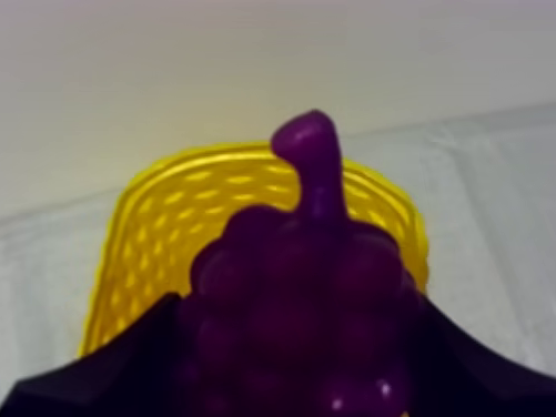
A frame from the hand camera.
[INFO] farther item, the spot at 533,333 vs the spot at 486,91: The spot at 486,91
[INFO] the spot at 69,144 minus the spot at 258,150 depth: 46 millimeters
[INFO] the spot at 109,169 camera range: 340 millimeters
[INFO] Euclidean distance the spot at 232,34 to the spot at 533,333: 319 millimeters
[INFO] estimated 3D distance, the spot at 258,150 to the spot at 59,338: 225 millimeters
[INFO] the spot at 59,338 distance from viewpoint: 309 millimeters
